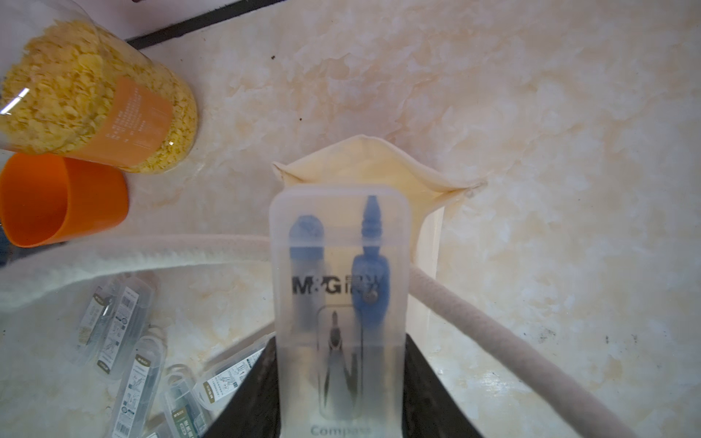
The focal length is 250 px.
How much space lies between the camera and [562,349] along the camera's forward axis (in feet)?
0.796

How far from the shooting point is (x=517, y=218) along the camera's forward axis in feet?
0.842

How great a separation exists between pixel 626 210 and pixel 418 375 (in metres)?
0.306

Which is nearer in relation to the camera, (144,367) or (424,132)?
(424,132)

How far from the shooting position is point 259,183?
1.039 feet

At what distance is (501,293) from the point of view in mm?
256

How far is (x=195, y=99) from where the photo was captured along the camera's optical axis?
342mm

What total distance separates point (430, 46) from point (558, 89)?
140 mm

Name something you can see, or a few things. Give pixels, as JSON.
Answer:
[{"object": "canvas bag", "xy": [379, 152]}]

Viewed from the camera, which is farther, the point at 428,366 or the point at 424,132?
the point at 424,132

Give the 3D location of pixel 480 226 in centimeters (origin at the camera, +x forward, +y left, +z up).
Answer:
(26.3, -14.8, -1.5)

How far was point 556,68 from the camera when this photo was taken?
256 mm

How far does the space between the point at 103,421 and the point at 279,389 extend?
0.467 meters

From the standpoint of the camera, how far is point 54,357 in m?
0.368

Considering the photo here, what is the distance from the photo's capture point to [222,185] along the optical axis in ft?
1.073

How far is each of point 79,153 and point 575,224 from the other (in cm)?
49.4

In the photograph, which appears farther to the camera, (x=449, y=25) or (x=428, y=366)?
(x=449, y=25)

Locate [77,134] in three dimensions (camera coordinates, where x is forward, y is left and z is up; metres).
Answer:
(0.224, 0.242, 0.065)
